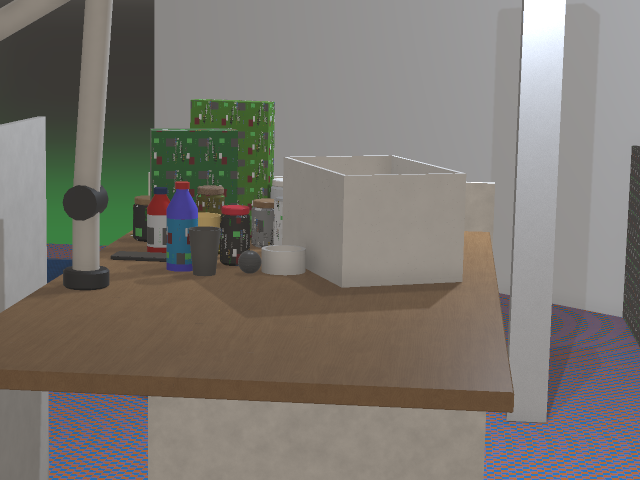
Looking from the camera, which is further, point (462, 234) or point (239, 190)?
point (239, 190)

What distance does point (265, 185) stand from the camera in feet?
10.734

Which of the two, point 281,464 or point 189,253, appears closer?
point 189,253

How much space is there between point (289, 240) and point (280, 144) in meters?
4.690

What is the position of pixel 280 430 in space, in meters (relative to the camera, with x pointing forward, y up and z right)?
(3.691, -0.505, -0.105)

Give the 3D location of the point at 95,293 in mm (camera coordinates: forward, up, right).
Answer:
(2615, -101, -422)

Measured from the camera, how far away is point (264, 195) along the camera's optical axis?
3276 mm

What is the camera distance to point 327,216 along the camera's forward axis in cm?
278.7

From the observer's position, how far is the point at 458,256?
2.798 meters

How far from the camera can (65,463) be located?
3.963 meters

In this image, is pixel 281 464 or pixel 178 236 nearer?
pixel 178 236

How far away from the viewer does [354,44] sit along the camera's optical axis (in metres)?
7.187

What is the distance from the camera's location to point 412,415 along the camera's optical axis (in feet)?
11.973

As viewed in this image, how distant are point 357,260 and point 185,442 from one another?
3.926 feet

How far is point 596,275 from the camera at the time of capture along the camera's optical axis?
6.206 meters

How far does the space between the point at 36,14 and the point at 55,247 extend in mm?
5212

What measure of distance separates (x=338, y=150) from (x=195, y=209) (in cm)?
452.0

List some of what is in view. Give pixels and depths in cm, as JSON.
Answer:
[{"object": "phone", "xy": [139, 256], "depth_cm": 298.4}, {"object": "cup", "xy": [204, 249], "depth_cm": 280.0}]
